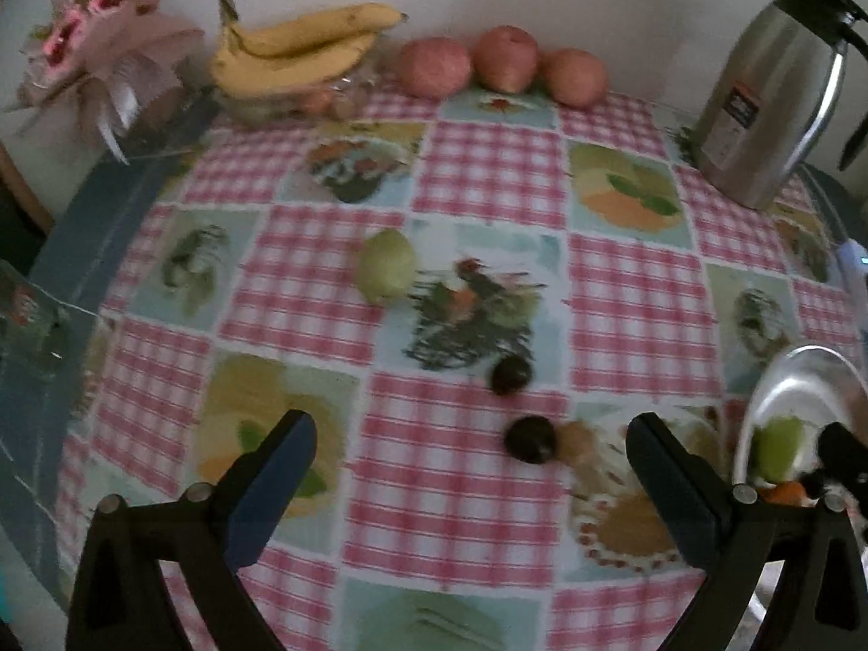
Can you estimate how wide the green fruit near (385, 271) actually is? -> Approximately 0.043 m
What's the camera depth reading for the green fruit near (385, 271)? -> Approximately 0.222 m
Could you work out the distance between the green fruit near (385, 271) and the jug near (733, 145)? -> Approximately 0.349 m
